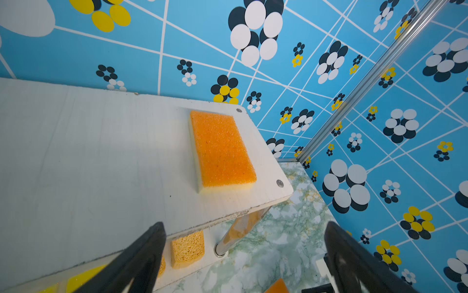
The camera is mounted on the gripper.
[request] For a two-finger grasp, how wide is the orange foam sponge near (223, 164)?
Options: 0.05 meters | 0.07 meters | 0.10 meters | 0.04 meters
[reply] 0.07 meters
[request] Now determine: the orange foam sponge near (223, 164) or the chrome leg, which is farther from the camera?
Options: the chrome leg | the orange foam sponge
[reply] the chrome leg
